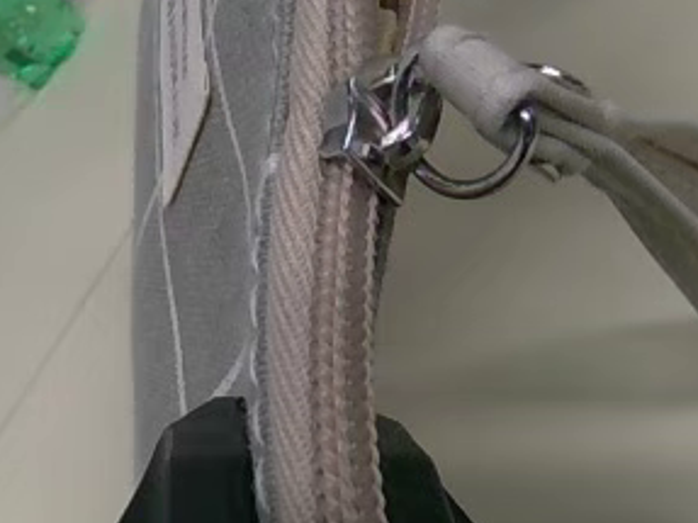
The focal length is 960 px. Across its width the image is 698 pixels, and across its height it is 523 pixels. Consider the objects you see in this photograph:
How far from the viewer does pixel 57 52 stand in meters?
0.54

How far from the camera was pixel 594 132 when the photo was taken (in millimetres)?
78

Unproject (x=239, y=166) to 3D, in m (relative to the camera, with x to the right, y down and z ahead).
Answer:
(-0.014, -0.011, 0.118)

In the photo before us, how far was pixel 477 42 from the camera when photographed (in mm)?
78

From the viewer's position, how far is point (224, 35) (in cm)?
12.6

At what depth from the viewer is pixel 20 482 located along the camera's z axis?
0.866 feet

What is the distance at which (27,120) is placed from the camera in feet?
1.72

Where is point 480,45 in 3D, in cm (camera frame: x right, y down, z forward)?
(1.0, -1.6, 7.7)

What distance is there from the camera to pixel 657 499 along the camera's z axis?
12.6 cm

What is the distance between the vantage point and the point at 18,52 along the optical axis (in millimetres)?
532

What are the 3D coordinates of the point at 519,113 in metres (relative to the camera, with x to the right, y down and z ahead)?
(0.012, -0.010, 0.073)

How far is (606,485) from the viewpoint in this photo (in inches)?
5.20
